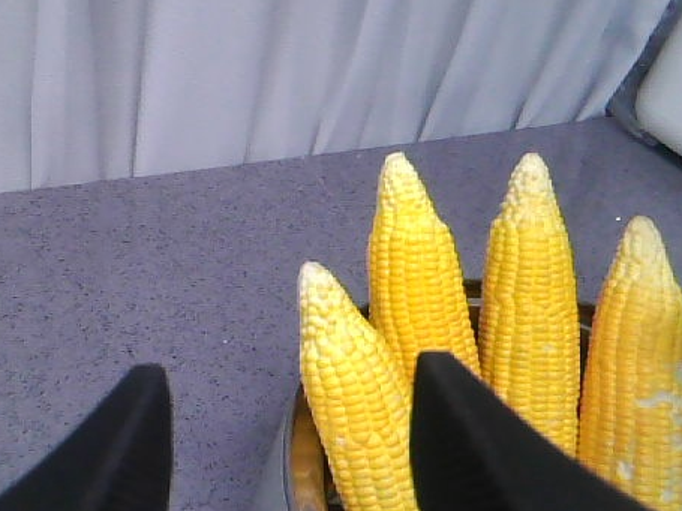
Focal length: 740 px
### When you look at this photo, can you tell me which of the two, the surface at (239,369) or the surface at (332,77), is positioned farther away from the camera that took it?
a: the surface at (239,369)
b: the surface at (332,77)
b

### Guess how far the surface at (417,135) is from the lens.
a: 31.1 inches
b: 8.4 inches
c: 16.1 inches
d: 59.9 inches
a

### What depth would a depth sensor at the camera report for the surface at (333,86)?
a: 55.0 inches
b: 27.0 inches
b

### Please compare the surface at (231,489) and the surface at (583,423) and say which is nearer to the camera.
a: the surface at (231,489)
b: the surface at (583,423)
b

### In the actual world, the surface at (134,445) is how far from the surface at (583,423)?
a: 12.3 inches
b: 57.0 inches
c: 5.7 inches
d: 26.5 inches
a

### In this picture, how far from the camera is the surface at (134,445)?
a: 0.4 inches
b: 3.8 inches
c: 1.8 inches
d: 0.8 inches
b

### Checking: how far is the surface at (332,77) from the surface at (417,135)?
a: 3.4 inches
b: 5.8 inches
b

### Compute the norm of the vector from the surface at (333,86) to the surface at (231,489).
a: 10.0 inches
b: 23.7 inches
c: 15.3 inches
c

